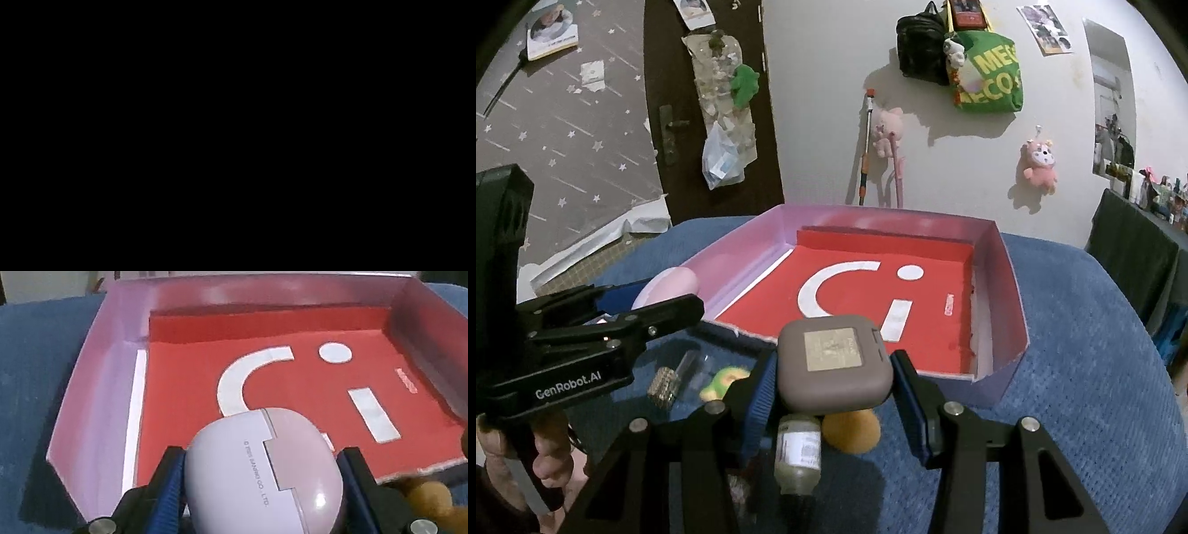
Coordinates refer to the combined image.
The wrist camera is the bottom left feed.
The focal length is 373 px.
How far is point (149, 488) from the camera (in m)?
0.091
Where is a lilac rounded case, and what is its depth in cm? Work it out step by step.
Pixel: (264, 489)
Opposite edges: (188, 508), (339, 470)
Span in the image = √((339 − 188)² + (508 − 470)²) = 156 px
Real span ≈ 4.3 cm
Depth = focal length × real span / span in the image = 373 × 4.3 / 156 = 10.3 cm
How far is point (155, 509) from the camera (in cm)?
8.2
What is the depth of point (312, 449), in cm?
10.4
